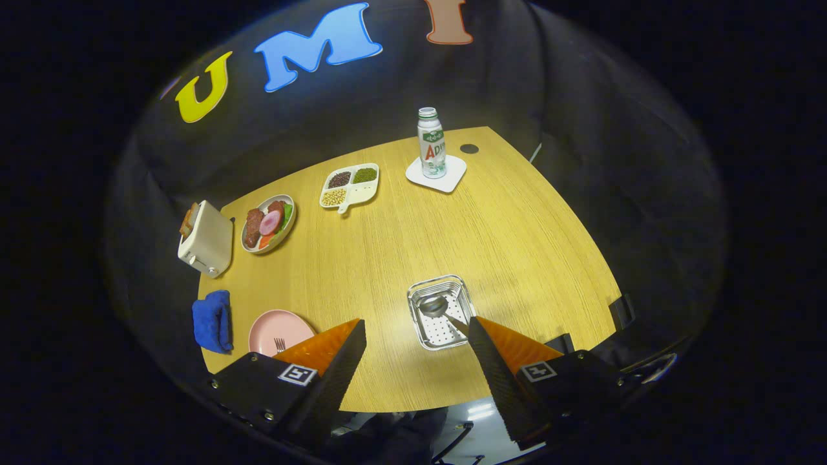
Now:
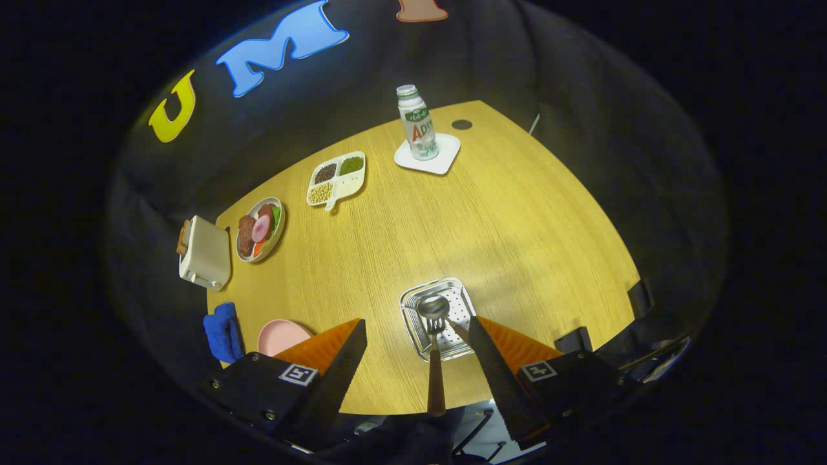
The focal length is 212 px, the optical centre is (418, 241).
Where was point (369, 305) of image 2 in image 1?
[371, 303]
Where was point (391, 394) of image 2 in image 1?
[382, 390]
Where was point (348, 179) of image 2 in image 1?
[361, 188]
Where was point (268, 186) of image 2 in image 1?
[280, 184]
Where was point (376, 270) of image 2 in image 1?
[380, 271]
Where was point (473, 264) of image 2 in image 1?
[469, 272]
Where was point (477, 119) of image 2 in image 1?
[483, 144]
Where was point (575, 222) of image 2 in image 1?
[562, 242]
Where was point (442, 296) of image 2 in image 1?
[441, 296]
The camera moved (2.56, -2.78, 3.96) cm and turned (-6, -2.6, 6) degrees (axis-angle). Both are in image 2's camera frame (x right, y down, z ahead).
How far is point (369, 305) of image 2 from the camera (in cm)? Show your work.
In image 1: (371, 303)
Lens distortion: too large to triangulate
Depth: about 33.3 cm
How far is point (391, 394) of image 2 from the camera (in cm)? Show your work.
In image 1: (382, 390)
Lens distortion: too large to triangulate
Depth: about 25.6 cm
